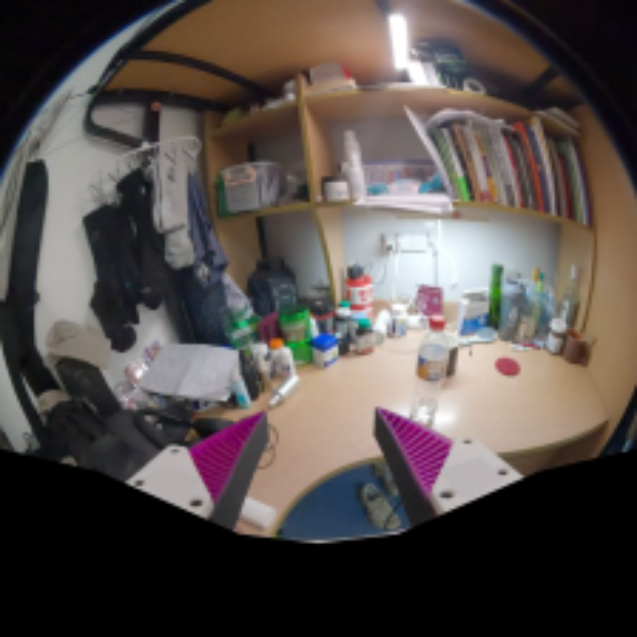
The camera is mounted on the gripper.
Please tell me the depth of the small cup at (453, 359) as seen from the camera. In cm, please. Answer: 61
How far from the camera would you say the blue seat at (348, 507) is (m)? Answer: 0.93
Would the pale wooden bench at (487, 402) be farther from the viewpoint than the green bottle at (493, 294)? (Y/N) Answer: N
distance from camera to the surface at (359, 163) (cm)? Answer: 63
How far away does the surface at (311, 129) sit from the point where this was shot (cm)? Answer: 61
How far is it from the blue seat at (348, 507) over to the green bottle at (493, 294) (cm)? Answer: 114
